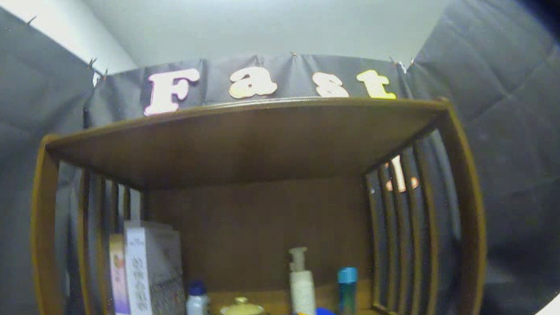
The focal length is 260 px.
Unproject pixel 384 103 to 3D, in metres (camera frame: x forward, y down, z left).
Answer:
(0.282, -0.076, -0.124)

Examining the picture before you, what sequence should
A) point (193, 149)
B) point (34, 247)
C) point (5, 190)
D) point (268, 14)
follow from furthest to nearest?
point (268, 14)
point (5, 190)
point (193, 149)
point (34, 247)

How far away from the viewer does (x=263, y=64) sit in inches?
55.65

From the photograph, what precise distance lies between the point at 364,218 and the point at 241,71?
113.6 cm

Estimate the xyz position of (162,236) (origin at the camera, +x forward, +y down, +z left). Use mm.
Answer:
(394, 153, 201)

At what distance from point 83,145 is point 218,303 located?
459mm

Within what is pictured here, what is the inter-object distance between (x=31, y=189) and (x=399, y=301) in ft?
3.786

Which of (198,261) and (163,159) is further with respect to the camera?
(198,261)

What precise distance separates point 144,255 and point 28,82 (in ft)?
3.661

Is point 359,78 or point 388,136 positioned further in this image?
point 359,78

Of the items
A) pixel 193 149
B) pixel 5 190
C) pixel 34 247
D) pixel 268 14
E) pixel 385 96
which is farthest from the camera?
pixel 268 14

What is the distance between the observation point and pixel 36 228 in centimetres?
20.0

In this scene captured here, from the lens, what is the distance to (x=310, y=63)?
1451 mm

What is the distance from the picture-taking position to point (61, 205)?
690 mm

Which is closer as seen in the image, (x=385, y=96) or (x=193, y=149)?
(x=193, y=149)

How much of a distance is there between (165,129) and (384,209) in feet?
1.395

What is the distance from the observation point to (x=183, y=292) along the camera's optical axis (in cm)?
42.7

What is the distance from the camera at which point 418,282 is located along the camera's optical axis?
0.327 meters

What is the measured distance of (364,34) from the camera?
7.119 ft

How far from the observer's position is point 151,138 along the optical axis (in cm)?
29.7

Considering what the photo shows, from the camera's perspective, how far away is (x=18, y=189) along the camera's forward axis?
1.808 feet

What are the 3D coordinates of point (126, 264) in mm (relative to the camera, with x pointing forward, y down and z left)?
(345, 200, 255)

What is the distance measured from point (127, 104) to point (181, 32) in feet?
5.056
